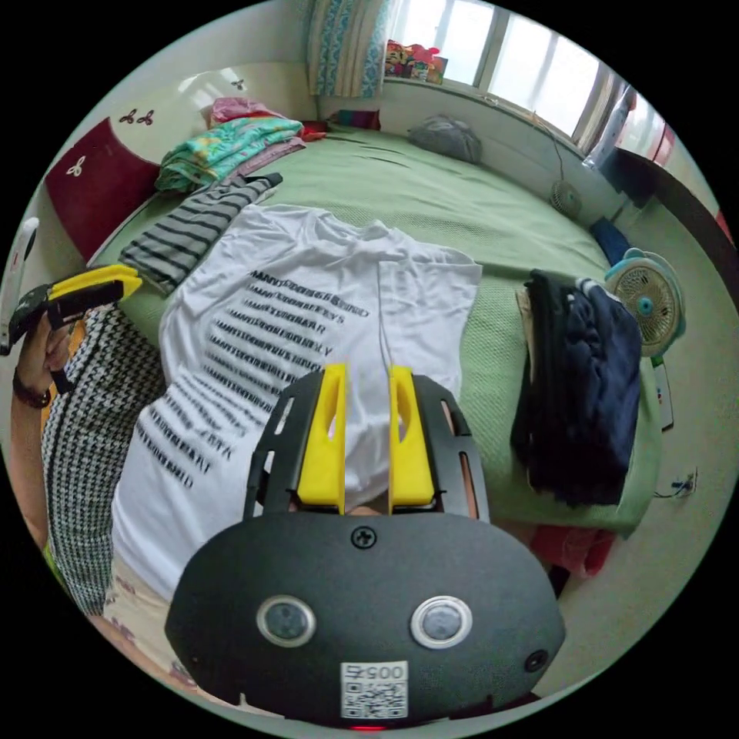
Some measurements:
The surface at 212,233 further away than the surface at 539,321?
(A) Yes
(B) No
(A)
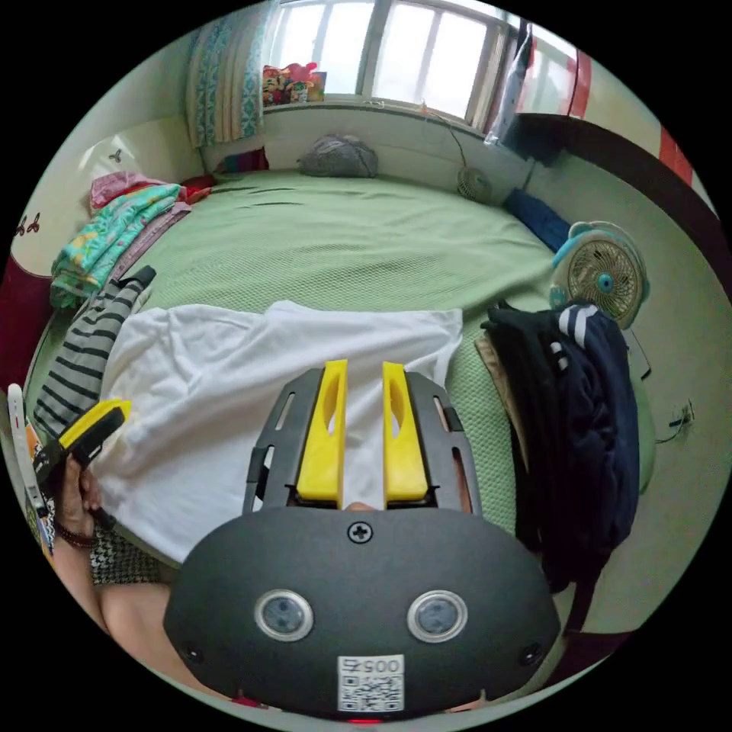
The surface at 325,345 further away than the surface at 383,312?
(A) Yes
(B) No
(B)
